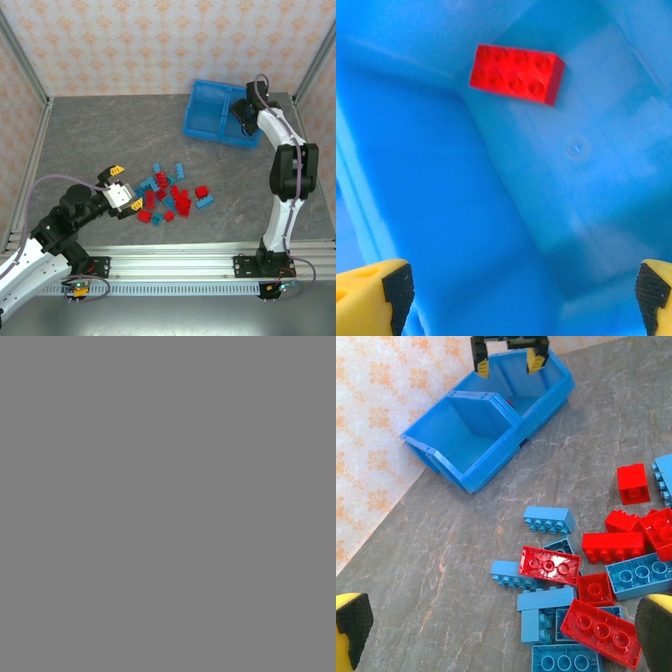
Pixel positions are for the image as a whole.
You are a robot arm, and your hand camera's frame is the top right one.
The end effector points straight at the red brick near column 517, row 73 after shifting 0.5 cm to the left and 4.8 cm up.
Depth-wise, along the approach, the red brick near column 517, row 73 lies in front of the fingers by 12.9 cm.
